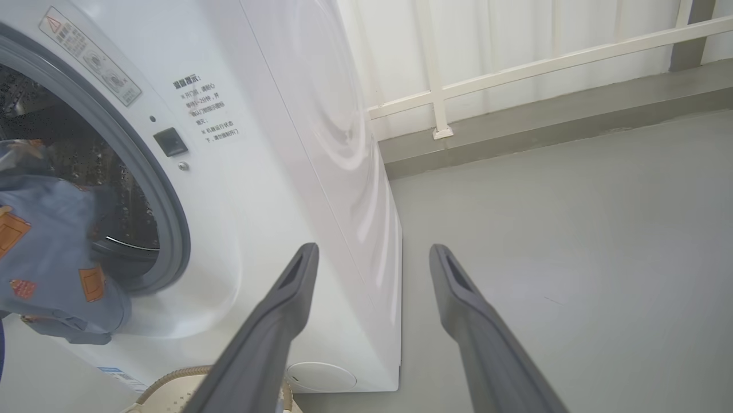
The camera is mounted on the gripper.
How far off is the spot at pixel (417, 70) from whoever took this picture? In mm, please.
1025 millimeters

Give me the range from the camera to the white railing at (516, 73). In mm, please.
957 millimeters

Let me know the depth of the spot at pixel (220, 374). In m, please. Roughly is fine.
0.06 meters

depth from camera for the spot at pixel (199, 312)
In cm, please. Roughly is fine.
40 centimeters

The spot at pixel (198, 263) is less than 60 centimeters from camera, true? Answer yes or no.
yes

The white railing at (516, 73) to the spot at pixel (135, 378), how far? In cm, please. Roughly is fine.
136 centimeters

